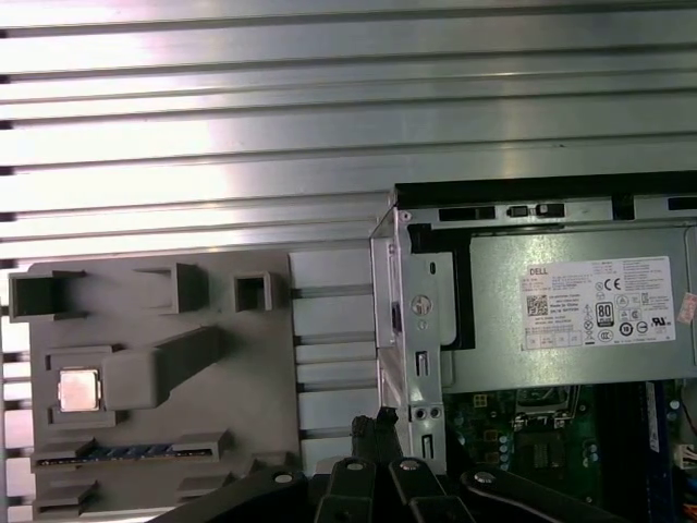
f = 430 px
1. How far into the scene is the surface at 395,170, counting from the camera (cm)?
approximately 37.4 cm
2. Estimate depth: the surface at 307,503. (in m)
approximately 0.104 m
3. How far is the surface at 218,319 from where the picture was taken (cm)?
approximately 36.4 cm
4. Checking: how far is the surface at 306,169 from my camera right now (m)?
approximately 0.374 m
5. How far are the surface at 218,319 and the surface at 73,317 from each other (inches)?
approximately 4.6 in
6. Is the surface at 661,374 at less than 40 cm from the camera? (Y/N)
Y
